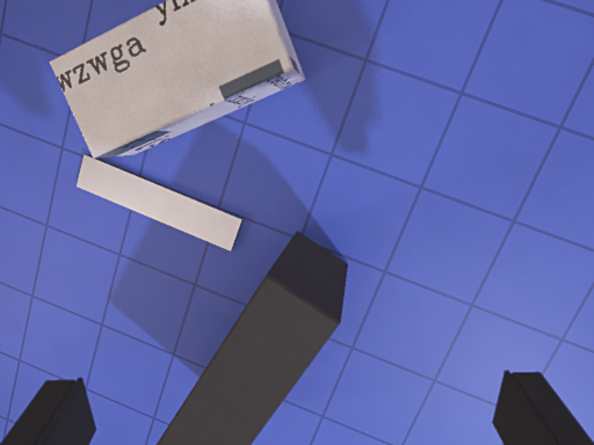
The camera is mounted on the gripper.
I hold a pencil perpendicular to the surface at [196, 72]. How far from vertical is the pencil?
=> 0°.
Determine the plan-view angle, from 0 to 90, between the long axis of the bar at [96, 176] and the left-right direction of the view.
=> 21°.
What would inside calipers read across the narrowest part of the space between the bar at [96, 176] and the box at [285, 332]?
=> 0.02 m.
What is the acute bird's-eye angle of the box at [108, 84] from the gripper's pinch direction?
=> 21°.
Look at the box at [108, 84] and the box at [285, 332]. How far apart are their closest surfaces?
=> 0.06 m.
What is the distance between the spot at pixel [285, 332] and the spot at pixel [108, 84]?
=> 0.12 m.
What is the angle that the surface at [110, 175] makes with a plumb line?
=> 90°.
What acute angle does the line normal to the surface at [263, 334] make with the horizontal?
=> 90°.
